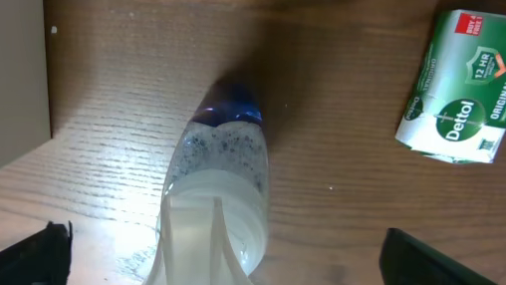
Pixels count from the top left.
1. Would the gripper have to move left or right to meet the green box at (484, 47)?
right
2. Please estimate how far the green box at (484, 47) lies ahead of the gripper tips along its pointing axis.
0.116 metres
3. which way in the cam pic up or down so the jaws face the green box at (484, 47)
up
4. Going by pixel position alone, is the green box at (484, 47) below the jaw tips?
no
